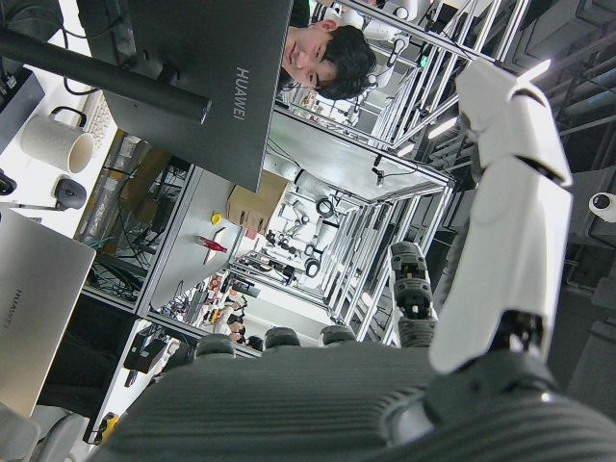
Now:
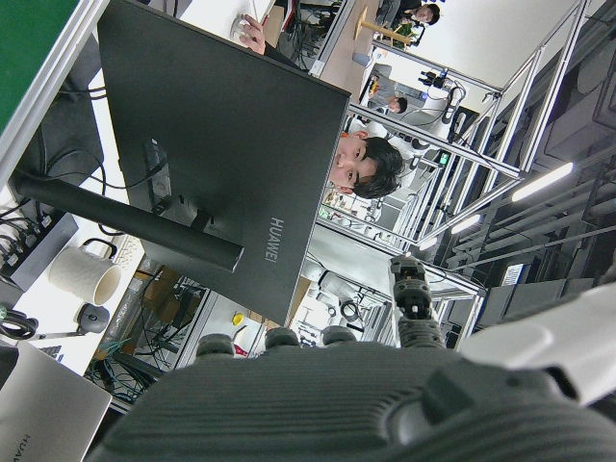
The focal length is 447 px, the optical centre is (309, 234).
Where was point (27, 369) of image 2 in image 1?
[11, 231]
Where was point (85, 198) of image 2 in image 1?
[47, 52]
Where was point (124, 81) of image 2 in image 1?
out of view
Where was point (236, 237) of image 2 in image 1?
[202, 90]
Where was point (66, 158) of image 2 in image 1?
[25, 13]
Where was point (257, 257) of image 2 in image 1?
[225, 114]
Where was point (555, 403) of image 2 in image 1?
on the gripper
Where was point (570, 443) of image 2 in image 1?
on the gripper
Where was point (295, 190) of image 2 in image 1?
[257, 34]
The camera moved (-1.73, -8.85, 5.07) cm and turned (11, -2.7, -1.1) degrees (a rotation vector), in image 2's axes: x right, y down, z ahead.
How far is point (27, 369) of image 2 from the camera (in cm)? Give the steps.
In image 1: (11, 231)
Lens distortion: small
With the camera's turn undone = (11, 231) rotated by (-11, 2.7, 1.1) degrees = (35, 311)
Parallax in y = 311 - 369 = -58 px
Pixels from centre = 311 - 234 = 77 px
Depth = (focal length * move down - pixels from centre * move ahead) / parallax = (447 * (-8.85) - 77 * 5.07) / (-58) = (-3955.95 - 390.39) / (-58) = -4346.34 / (-58) = 74.9 cm
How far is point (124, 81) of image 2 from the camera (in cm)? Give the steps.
In image 1: out of view, so can't triangulate
Estimated depth: about 55.9 cm
